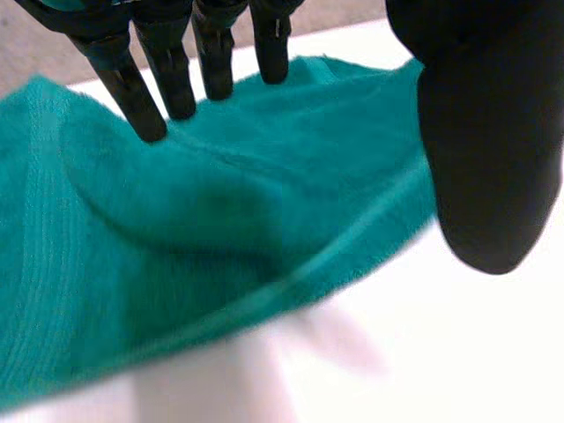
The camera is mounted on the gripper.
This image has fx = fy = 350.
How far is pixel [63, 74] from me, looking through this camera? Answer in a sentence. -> Pixel [63, 74] sits about 551 mm away.
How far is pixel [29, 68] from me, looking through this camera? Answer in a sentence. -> Pixel [29, 68] sits about 527 mm away.
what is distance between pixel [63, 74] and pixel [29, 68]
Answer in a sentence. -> It comes to 43 mm.
